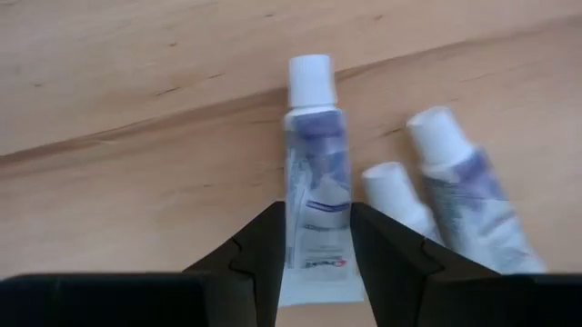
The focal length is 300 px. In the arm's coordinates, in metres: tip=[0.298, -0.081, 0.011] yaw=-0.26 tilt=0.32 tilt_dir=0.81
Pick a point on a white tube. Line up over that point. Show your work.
White tube: pixel (477, 219)
Going straight down, the gripper lands at: (320, 217)
Offset right in the picture ≈ 0.065 m
Offset up in the picture ≈ -0.003 m
Picture right, in the arm's axes = (cos(yaw), sin(yaw)) = (cos(-0.26), sin(-0.26)) = (0.966, -0.257)
Picture up, in the arm's axes = (-sin(yaw), cos(yaw)) = (0.257, 0.966)
Move = offset right × picture right + offset up × picture up = 0.065 × (0.966, -0.257) + (-0.003) × (0.257, 0.966) = (0.062, -0.020) m
Goal = tip + move = (0.298, -0.081) + (0.062, -0.020) = (0.360, -0.101) m
Distance to move = √(0.062² + (-0.020)²) = 0.065 m
Already lined up (within 0.02 m)? 0.065 ≥ 0.02, so no
